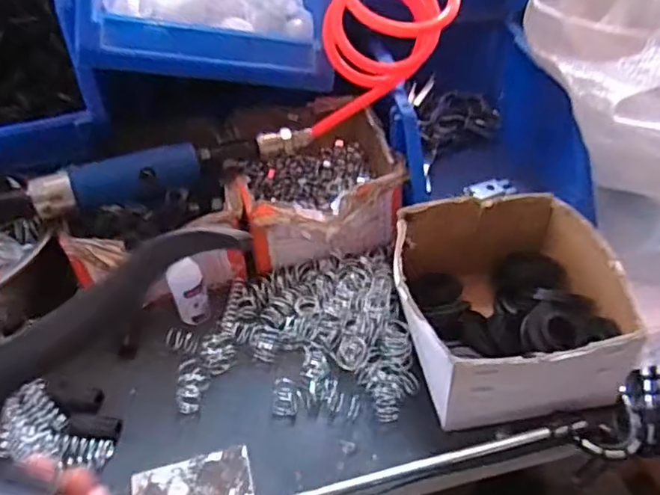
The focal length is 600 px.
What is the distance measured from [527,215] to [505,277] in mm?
50

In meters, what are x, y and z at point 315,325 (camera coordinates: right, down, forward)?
(-0.011, 0.059, 0.453)

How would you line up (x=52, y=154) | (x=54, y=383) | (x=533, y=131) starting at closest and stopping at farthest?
(x=54, y=383) → (x=52, y=154) → (x=533, y=131)

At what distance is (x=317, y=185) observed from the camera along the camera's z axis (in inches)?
22.43

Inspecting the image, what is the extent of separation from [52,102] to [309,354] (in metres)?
0.329

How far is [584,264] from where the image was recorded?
0.428 metres

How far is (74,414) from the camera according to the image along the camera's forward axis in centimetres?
41.4

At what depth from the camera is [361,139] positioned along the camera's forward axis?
59.4 cm

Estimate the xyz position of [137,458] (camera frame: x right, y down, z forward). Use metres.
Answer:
(-0.128, 0.140, 0.400)

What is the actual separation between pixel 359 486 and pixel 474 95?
41.7cm

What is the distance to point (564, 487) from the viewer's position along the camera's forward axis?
68.6cm

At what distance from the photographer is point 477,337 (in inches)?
16.44

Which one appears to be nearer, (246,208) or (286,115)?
(246,208)

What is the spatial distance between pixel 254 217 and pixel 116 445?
188 millimetres

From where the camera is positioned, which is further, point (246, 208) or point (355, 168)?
point (355, 168)

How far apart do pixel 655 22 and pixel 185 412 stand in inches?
17.69

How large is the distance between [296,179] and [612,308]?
0.992ft

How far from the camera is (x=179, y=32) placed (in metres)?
0.458

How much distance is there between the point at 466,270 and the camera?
499mm

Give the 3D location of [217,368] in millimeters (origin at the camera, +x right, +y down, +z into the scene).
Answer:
(-83, 89, 442)

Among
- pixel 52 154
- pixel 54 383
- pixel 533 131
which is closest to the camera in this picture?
pixel 54 383

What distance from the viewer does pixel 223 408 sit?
1.391 feet

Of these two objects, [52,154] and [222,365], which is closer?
[222,365]
